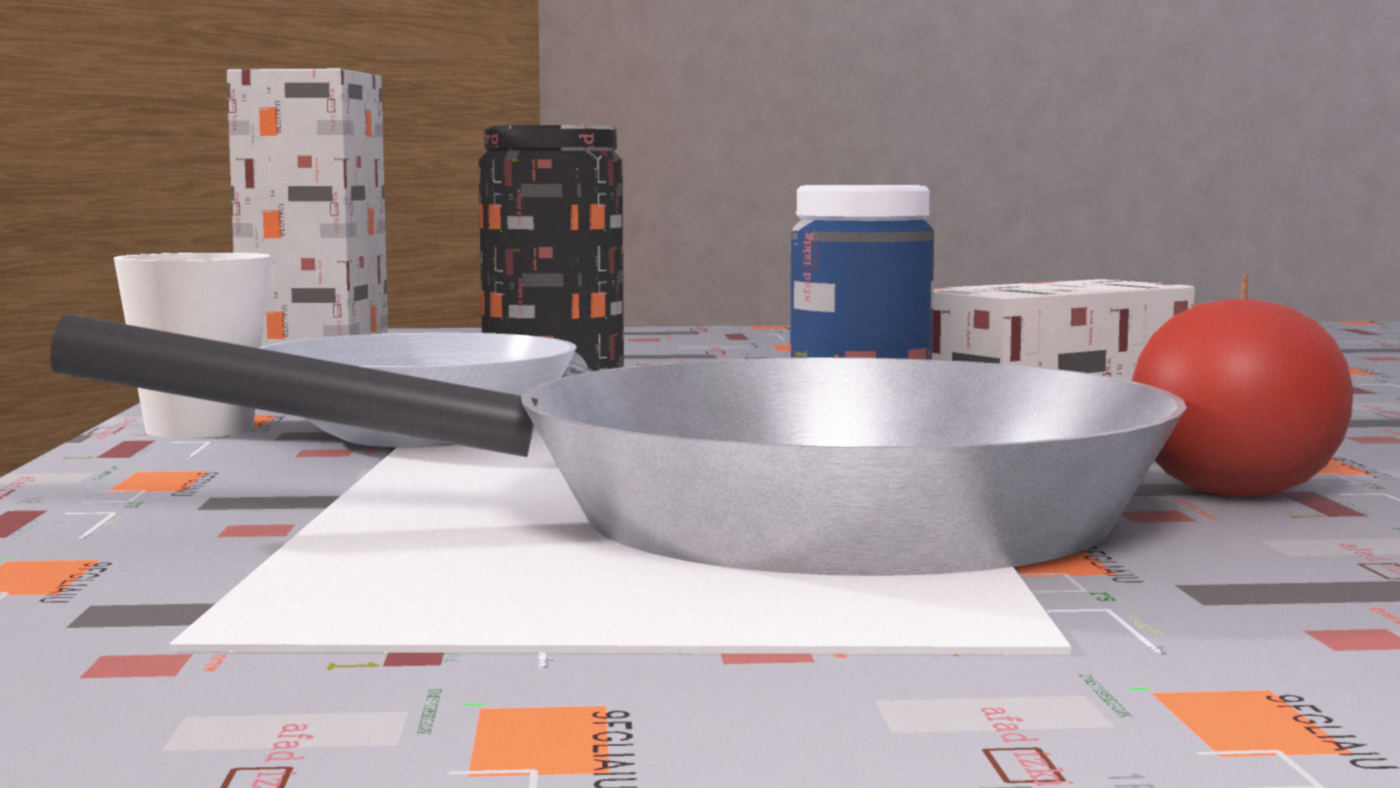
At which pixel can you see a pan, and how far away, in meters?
(734, 481), 0.517 meters

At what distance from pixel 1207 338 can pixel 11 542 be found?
0.44 m

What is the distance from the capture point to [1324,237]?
3.49 metres

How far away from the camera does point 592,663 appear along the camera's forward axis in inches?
17.44

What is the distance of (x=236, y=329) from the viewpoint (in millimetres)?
812

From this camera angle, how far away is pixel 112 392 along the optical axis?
3.92 m

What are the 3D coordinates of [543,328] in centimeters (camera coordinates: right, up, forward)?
(-9.2, 3.9, 98.9)

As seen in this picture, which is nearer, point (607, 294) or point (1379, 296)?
point (607, 294)

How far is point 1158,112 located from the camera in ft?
12.10

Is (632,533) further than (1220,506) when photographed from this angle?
No

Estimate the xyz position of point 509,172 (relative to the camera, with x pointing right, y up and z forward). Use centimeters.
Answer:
(-11.2, 13.0, 98.2)

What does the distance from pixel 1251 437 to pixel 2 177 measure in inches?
139.07

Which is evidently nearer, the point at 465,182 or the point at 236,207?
the point at 236,207

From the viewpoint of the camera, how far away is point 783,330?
53.06 inches

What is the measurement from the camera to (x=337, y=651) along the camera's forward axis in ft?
1.49

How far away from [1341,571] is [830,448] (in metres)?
0.18

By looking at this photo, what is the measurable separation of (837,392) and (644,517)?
7.80 inches

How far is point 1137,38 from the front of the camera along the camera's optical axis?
370.3 cm
